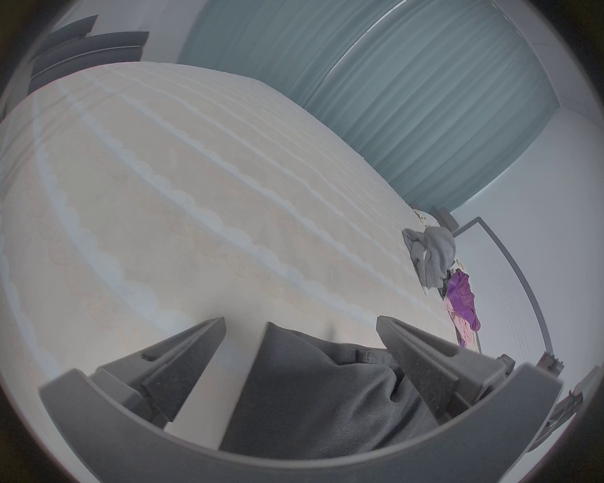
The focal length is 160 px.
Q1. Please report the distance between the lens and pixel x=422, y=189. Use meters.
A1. 1.251

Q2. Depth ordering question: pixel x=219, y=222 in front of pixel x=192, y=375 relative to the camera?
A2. no

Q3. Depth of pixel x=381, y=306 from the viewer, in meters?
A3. 0.194

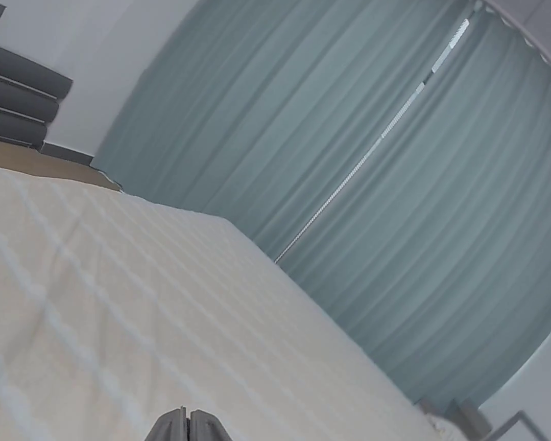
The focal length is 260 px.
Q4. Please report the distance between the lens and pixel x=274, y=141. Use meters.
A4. 1.626

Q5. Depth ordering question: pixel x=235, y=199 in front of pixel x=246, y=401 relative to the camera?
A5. no

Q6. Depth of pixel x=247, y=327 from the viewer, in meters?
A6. 0.458

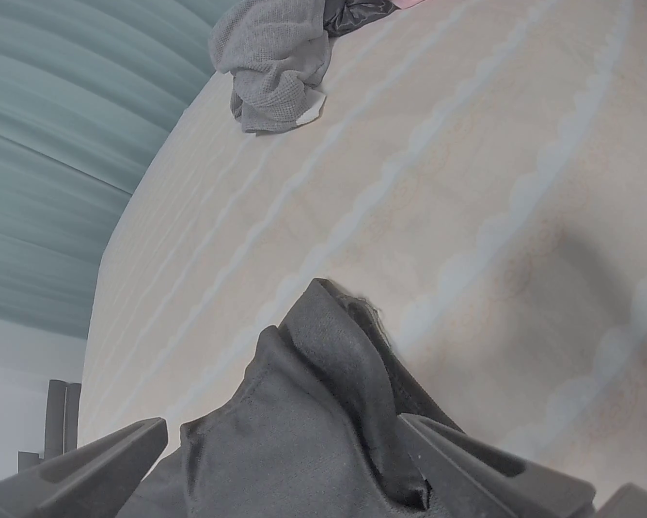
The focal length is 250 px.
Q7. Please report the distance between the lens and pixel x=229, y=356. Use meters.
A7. 0.186

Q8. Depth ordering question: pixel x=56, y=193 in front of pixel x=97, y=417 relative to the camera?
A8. no

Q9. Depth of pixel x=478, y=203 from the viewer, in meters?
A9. 0.127

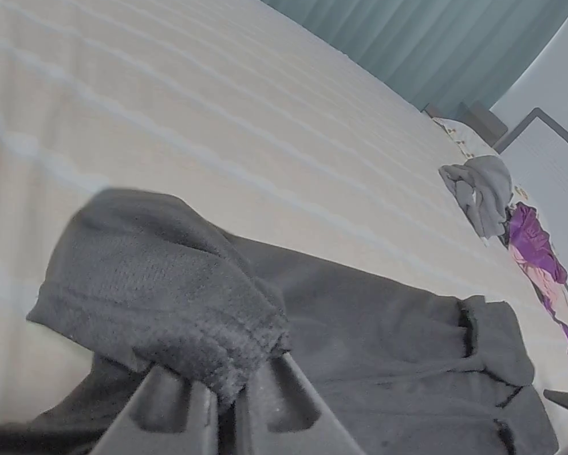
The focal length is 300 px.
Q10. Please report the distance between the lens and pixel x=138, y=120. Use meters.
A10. 0.198

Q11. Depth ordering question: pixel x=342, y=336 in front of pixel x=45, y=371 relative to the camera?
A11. no

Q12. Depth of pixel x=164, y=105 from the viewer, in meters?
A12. 0.228

